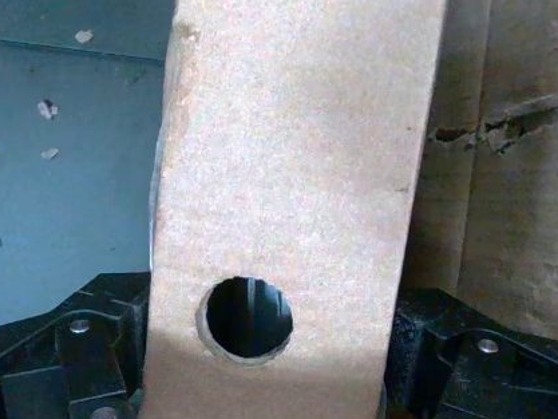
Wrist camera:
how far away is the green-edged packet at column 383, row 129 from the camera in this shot no green-edged packet in this image
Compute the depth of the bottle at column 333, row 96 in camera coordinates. not in frame
